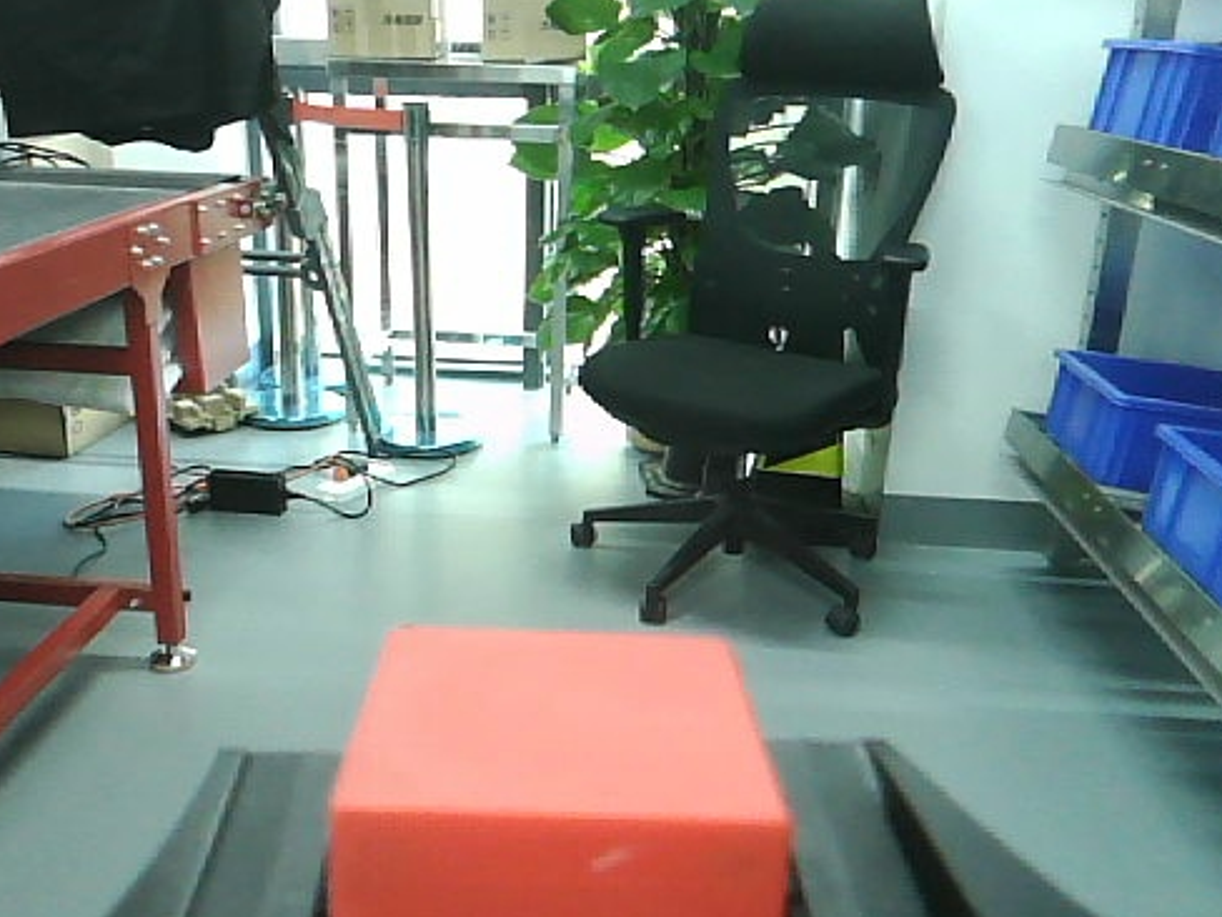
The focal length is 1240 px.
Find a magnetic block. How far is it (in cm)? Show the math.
Position in the image: (557, 888)
Opposite edges: (331, 880), (787, 880)
Apparent size = 787 − 331 = 456 px
Physical size ≈ 3.1 cm
Distance from the camera = focal length × physical size / apparent size = 1240 × 3.1 / 456 = 8.4 cm
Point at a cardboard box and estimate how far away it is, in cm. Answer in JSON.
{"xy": [51, 429], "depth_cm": 300.1}
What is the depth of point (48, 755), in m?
1.89
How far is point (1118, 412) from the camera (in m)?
2.00
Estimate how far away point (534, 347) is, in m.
3.49
